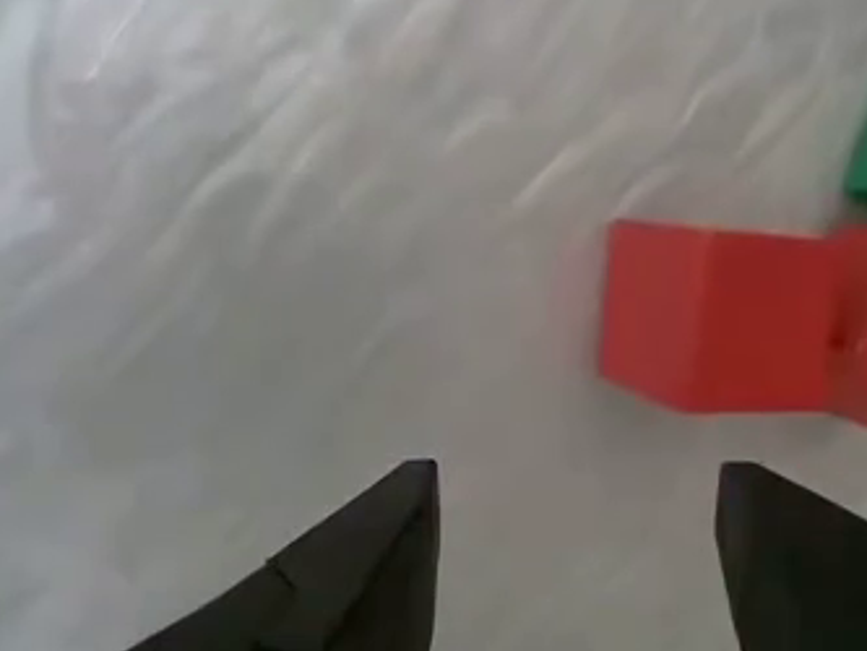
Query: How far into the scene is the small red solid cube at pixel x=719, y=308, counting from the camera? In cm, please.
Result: It's roughly 13.9 cm from the lens.
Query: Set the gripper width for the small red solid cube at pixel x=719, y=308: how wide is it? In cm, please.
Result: Just about 4.0 cm.
